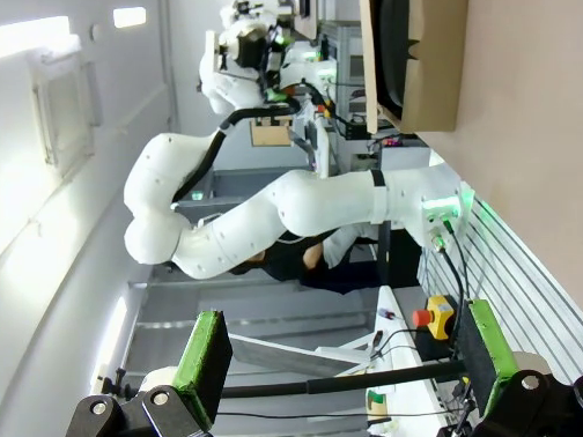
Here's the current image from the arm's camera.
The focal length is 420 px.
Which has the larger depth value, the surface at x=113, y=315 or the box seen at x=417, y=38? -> The surface at x=113, y=315 lies farther out.
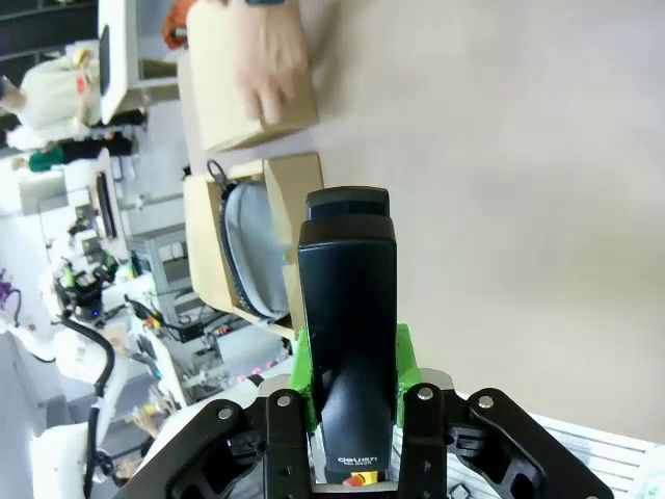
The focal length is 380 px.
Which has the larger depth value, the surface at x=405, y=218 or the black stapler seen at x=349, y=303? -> The surface at x=405, y=218 lies farther out.
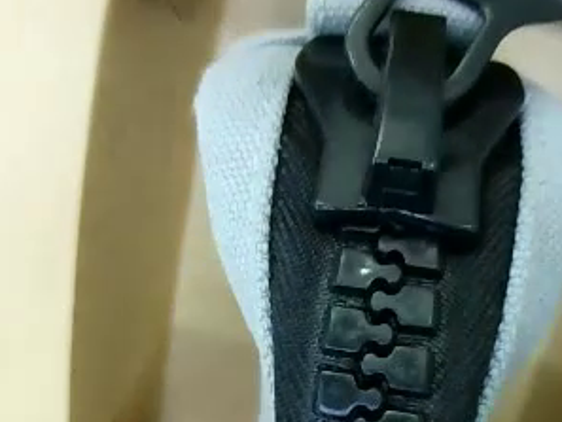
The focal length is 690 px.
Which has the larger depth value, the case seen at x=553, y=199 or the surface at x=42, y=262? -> The surface at x=42, y=262 lies farther out.
